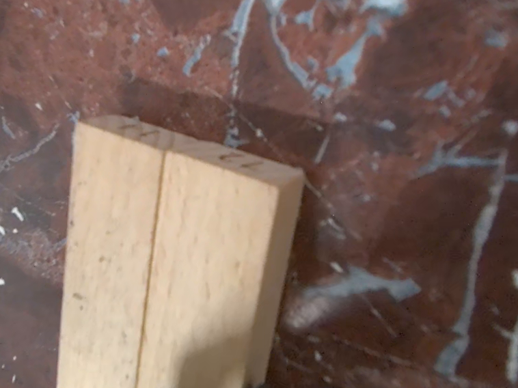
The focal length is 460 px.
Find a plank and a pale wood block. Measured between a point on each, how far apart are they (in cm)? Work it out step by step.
Plank: at (121, 147), depth ≈ 9.7 cm
Pale wood block: at (231, 195), depth ≈ 8.6 cm
Offset in the image plane ≈ 2.4 cm
Depth offset = 9.7 − 8.6 = 1.1 cm
Total distance = √(offset in the image plane² + depth offset²) = √(2.4² + 1.1²) = 2.6 cm
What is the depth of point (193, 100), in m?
0.104
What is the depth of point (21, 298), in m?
0.147
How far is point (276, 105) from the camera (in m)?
0.094
